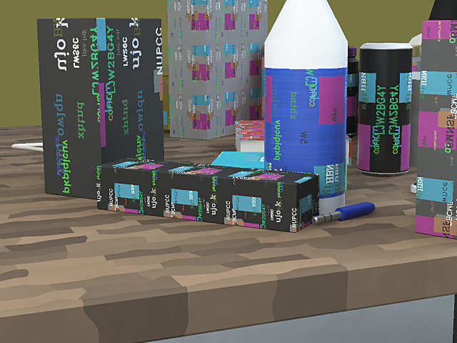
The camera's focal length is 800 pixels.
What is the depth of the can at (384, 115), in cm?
80.6
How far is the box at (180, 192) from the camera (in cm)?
67.4
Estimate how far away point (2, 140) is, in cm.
110.4
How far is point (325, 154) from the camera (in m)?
0.640
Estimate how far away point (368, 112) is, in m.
0.809
